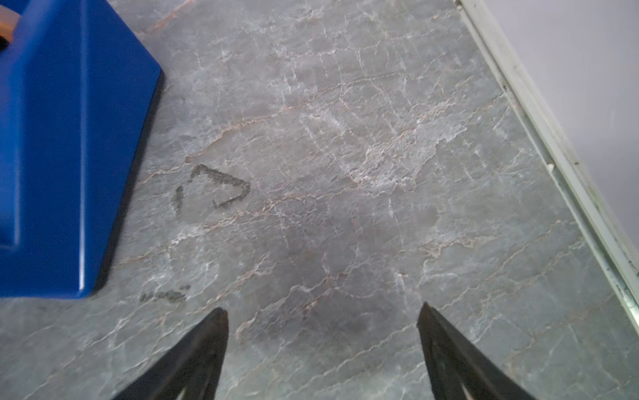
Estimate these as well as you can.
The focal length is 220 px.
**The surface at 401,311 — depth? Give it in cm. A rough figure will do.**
roughly 13 cm

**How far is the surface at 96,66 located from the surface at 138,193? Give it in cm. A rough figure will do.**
roughly 7 cm

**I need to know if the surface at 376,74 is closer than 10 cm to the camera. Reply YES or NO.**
NO

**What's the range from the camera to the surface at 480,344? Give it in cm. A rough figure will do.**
roughly 13 cm

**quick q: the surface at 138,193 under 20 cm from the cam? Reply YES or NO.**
YES

